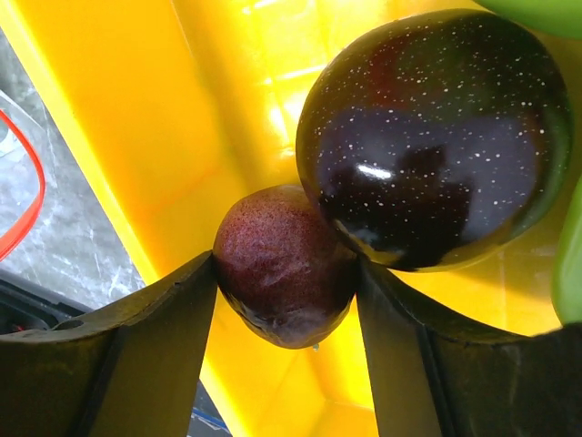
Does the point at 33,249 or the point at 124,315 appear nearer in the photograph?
the point at 124,315

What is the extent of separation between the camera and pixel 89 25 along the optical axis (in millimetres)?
107

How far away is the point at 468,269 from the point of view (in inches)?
5.76

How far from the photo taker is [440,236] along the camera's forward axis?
0.271 feet

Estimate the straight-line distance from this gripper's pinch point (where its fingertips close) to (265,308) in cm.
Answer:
3.1

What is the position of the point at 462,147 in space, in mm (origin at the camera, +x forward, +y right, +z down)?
(74, 34, -14)

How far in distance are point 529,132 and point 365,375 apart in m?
0.173

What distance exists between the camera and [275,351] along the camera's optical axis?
0.590 ft

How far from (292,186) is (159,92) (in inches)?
2.28

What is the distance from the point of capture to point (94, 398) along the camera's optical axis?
0.203 feet

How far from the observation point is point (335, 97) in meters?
0.088

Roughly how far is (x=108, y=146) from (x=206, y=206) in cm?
4.2

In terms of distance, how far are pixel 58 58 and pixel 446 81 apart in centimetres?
10.4

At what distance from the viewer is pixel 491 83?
7.3 centimetres

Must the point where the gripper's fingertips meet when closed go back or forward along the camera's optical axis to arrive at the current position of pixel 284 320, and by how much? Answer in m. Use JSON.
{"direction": "back", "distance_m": 0.028}

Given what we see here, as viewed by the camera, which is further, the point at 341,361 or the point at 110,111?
the point at 341,361

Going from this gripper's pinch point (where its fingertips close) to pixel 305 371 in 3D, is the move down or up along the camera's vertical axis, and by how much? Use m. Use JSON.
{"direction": "down", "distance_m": 0.070}

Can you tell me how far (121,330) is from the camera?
71mm

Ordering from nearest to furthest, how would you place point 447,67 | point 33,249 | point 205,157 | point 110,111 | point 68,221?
1. point 447,67
2. point 110,111
3. point 205,157
4. point 68,221
5. point 33,249

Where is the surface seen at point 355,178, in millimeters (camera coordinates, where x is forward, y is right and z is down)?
(85, 14, -9)

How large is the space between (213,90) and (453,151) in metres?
0.103

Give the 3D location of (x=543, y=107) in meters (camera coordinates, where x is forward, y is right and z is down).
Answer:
(0.071, 0.050, -0.022)

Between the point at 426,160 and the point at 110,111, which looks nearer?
the point at 426,160

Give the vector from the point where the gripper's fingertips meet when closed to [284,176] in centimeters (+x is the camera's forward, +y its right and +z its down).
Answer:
(1.0, -0.1, -3.6)

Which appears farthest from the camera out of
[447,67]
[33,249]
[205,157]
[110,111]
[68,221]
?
[33,249]

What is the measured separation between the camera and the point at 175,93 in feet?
0.430
